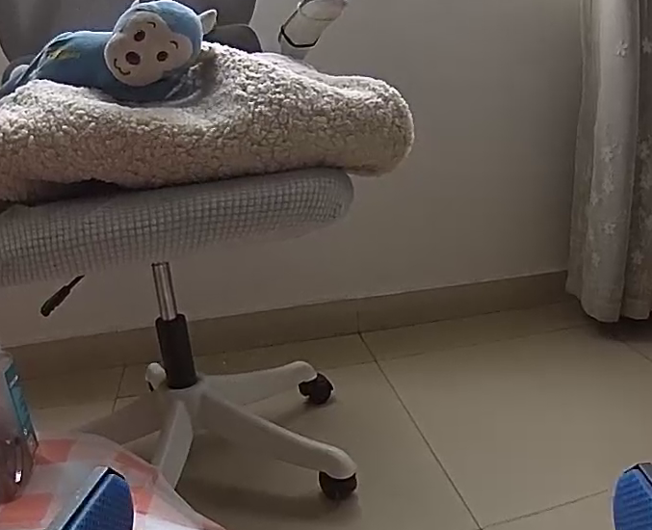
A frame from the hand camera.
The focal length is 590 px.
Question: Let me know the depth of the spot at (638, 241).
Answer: 4.2 ft.

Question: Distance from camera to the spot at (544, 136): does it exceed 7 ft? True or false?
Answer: False.

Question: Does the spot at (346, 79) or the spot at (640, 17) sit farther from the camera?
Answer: The spot at (640, 17).

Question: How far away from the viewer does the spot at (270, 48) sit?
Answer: 4.2 ft.

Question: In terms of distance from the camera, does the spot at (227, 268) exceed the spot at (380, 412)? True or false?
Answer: True.

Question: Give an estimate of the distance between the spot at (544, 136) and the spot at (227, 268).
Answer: 2.9 ft.

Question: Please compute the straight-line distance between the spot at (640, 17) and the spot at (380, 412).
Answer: 3.4 ft.

